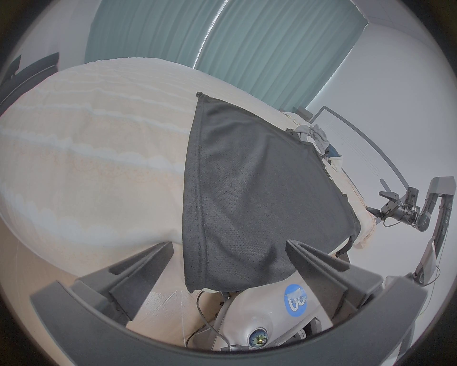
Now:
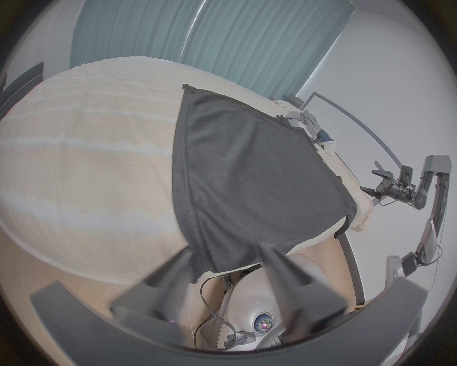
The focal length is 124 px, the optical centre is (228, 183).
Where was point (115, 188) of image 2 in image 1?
[123, 206]
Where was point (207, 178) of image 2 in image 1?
[219, 200]
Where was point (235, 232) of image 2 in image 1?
[244, 257]
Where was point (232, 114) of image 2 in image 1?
[245, 127]
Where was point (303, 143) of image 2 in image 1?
[311, 159]
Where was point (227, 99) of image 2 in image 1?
[240, 110]
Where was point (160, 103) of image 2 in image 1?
[173, 111]
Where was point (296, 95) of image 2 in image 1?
[306, 108]
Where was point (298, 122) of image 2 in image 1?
[307, 136]
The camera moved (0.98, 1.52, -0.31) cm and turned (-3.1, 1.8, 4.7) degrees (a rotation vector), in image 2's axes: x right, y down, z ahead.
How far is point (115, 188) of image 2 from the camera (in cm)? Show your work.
Same point in image 1: (123, 206)
Lens distortion: too large to triangulate
Estimated depth ≈ 7.5 cm
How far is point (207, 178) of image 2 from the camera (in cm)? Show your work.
Same point in image 1: (219, 200)
Lens distortion: small
With the camera's turn undone = (219, 200) rotated by (3.1, -1.8, -4.7) degrees = (216, 194)
Disparity in y = 194 - 178 = 16 px
Pixels from centre = 194 - 183 = 11 px
Depth = (focal length · move down - pixels from centre · move ahead) / disparity = (124 · 1.52 - 11 · (-0.31)) / 16 = (188.48 - (-3.41)) / 16 = 191.89 / 16 = 12.0 cm
